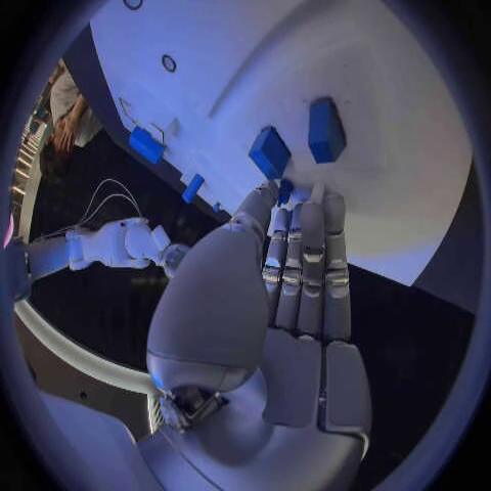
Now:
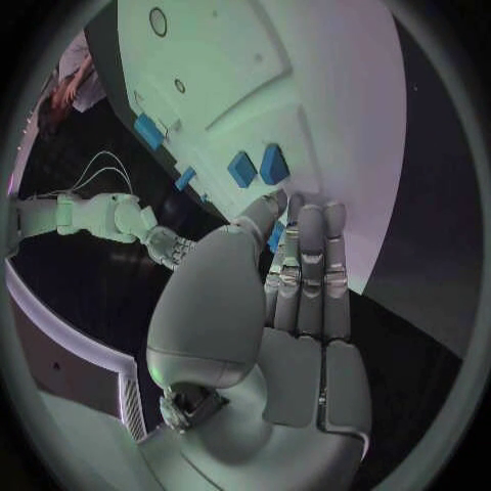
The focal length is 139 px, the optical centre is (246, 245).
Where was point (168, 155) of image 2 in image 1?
[172, 169]
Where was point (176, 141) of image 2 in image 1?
[177, 148]
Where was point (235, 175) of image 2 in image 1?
[262, 162]
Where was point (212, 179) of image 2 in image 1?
[224, 182]
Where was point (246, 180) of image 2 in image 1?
[278, 166]
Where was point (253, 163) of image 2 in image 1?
[284, 140]
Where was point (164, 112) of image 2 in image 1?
[156, 112]
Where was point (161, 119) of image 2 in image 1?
[153, 122]
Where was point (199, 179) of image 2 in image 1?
[209, 186]
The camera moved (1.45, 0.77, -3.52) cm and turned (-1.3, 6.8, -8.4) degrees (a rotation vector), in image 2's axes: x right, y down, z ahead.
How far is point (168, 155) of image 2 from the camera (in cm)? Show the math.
Match in image 1: (172, 169)
Lens distortion: too large to triangulate
Estimated depth ~ 34.3 cm
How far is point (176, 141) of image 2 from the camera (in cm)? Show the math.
Match in image 1: (177, 148)
Lens distortion: too large to triangulate
Estimated depth ~ 18.7 cm
